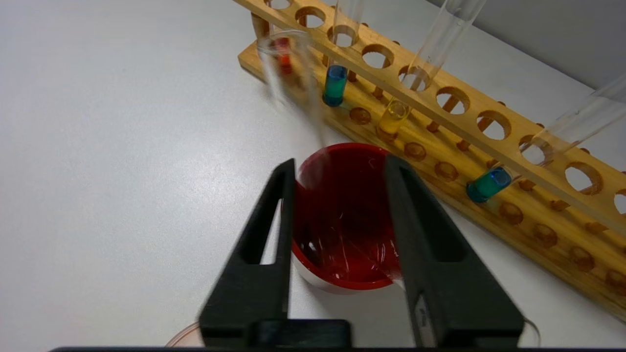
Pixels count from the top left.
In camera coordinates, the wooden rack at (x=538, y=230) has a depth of twenty-five centimetres.
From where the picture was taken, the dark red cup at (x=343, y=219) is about twenty-four centimetres away.
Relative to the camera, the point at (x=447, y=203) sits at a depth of twenty-seven centimetres.
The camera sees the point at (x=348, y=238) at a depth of twenty-four centimetres.
